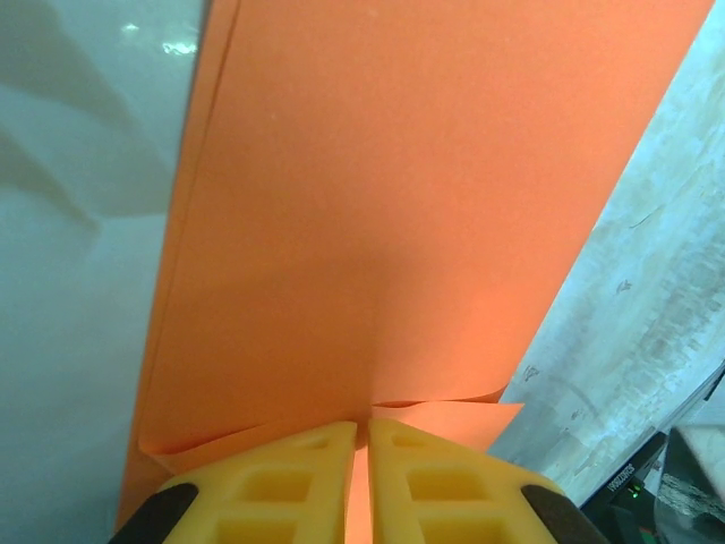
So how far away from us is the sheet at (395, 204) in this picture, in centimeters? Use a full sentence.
The sheet at (395, 204) is at a depth of 6.9 centimeters.
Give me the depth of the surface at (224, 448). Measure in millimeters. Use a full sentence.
The z-distance from the camera to the surface at (224, 448) is 71 millimeters.
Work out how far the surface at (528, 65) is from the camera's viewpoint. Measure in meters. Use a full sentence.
Relative to the camera, the surface at (528, 65) sits at a depth of 0.072 meters.
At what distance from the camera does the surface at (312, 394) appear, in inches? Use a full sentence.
In camera coordinates, the surface at (312, 394) has a depth of 3.1 inches.
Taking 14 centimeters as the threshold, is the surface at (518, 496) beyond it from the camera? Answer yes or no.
no
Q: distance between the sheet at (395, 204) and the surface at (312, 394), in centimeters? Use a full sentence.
The Euclidean distance from the sheet at (395, 204) to the surface at (312, 394) measures 3.6 centimeters.
